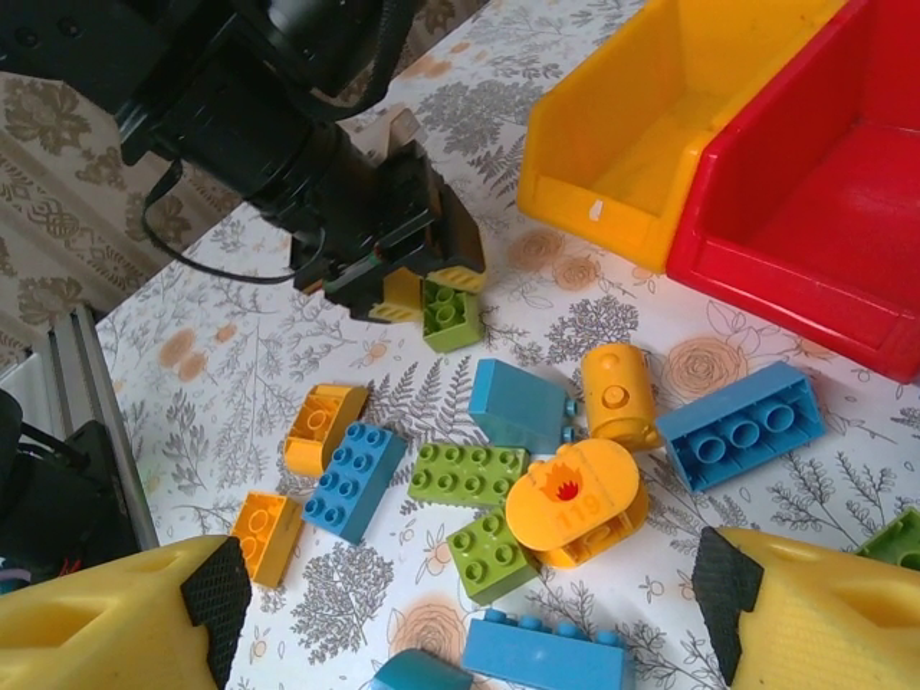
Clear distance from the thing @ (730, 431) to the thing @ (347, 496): 144 mm
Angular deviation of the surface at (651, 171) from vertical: 88 degrees
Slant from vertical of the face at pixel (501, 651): 89 degrees
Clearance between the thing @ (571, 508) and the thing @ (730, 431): 15 mm
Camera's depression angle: 47 degrees
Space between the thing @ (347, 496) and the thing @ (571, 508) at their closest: 88 mm
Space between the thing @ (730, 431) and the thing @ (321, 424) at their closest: 184 mm
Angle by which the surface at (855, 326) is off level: 47 degrees
